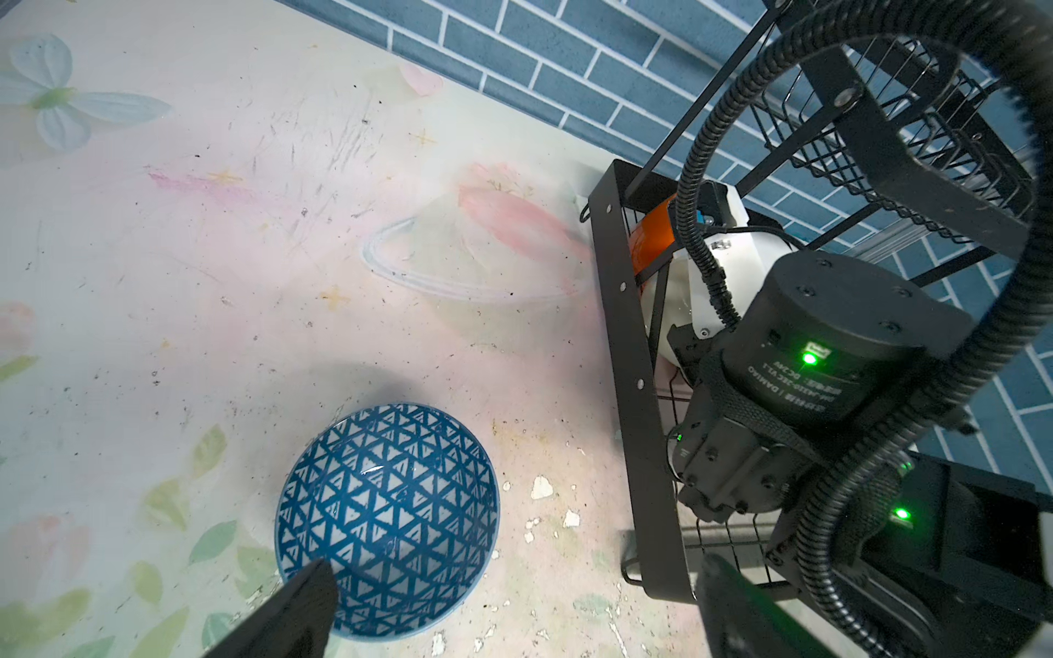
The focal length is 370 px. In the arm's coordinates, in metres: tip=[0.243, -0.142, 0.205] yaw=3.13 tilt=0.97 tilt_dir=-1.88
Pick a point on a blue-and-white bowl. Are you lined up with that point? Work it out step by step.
Blue-and-white bowl: at (389, 512)
Spot straight below the gripper: (410, 549)
Gap right in the image ~ -0.015 m
Gap up in the image ~ 0.020 m
Image right, in the arm's axes = (cos(yaw), sin(yaw)) = (cos(3.13), sin(3.13)) = (-1.000, 0.012)
Image up, in the arm's axes = (-sin(yaw), cos(yaw)) = (-0.012, -1.000)
Move = gap right * image right + gap up * image up = -0.015 * (-1.000, 0.012) + 0.020 * (-0.012, -1.000) = (0.015, -0.020) m
Goal = tip + move = (0.243, -0.142) + (0.015, -0.020) = (0.258, -0.162) m
Length of the move = sqrt(0.015**2 + (-0.020)**2) = 0.025 m
Lined up (within 0.02 m)? 0.025 >= 0.02, so no
